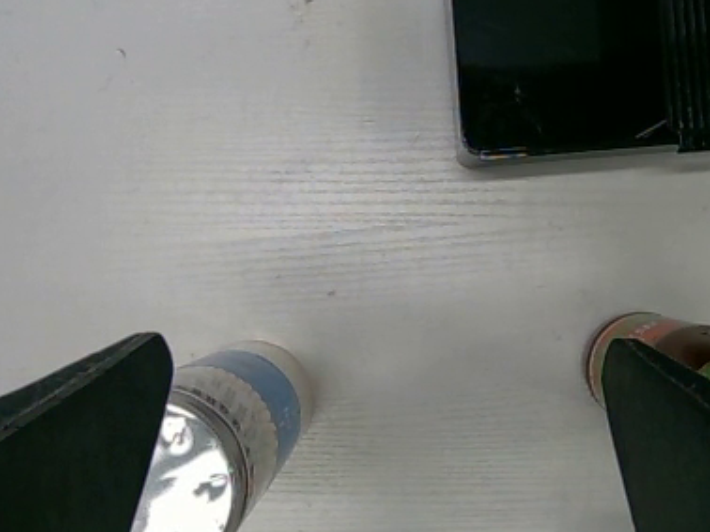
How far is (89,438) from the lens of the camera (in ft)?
0.387

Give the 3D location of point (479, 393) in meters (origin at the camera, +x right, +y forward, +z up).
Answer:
(0.061, 0.356, -0.062)

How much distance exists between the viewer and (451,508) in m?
0.357

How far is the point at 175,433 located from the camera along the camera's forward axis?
219 millimetres

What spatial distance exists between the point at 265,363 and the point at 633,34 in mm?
216

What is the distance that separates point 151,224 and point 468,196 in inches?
6.17

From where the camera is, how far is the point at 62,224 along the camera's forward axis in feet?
1.228

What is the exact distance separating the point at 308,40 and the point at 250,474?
8.63 inches

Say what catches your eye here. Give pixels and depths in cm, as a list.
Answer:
- blue-labelled jar (205, 463): 21.8 cm

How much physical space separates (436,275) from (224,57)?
150mm

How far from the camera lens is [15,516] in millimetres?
98

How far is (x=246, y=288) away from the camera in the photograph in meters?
0.366

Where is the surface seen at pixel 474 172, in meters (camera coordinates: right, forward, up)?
(0.058, 0.356, 0.046)

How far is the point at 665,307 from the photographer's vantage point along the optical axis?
0.347 metres

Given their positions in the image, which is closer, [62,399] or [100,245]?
[62,399]

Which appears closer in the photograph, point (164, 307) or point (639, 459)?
point (639, 459)

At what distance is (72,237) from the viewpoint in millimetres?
374

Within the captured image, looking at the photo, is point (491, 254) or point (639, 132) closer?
point (639, 132)
